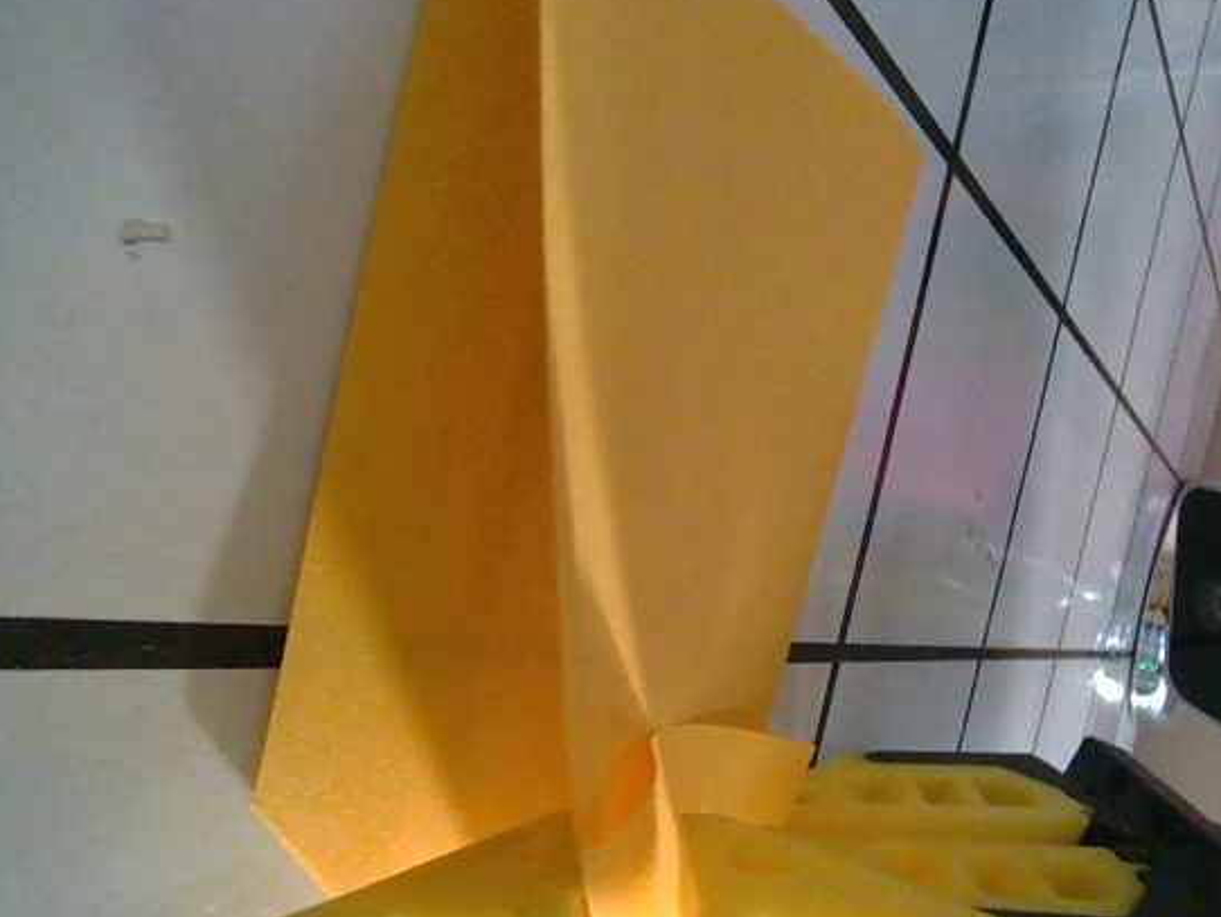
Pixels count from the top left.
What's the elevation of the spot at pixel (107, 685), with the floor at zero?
Measured up from the floor, the spot at pixel (107, 685) is at 0 millimeters.
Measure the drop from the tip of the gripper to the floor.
The tool tip's height over the floor is 22 millimeters.
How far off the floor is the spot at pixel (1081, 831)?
The spot at pixel (1081, 831) is 49 millimeters above the floor.
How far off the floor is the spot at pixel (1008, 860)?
Measured up from the floor, the spot at pixel (1008, 860) is at 43 millimeters.
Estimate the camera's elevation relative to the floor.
The camera is 72 millimeters above the floor.
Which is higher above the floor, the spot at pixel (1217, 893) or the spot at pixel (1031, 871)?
Of the spot at pixel (1217, 893) and the spot at pixel (1031, 871), the spot at pixel (1217, 893) is higher.
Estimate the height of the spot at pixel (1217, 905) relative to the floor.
Relative to the floor, the height of the spot at pixel (1217, 905) is 69 millimeters.
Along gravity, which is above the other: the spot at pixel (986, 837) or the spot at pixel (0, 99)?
The one that's higher is the spot at pixel (986, 837).
